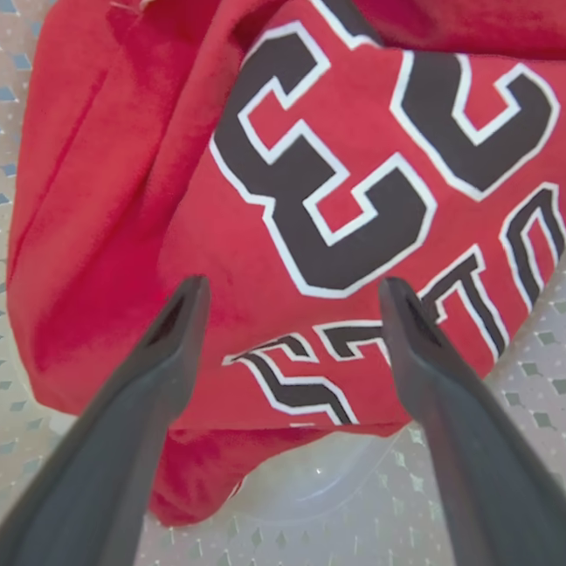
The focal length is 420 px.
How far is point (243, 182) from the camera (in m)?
0.122
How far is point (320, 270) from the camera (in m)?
0.120
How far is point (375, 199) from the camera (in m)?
0.113
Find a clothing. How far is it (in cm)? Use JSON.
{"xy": [325, 127], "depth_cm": 11.2}
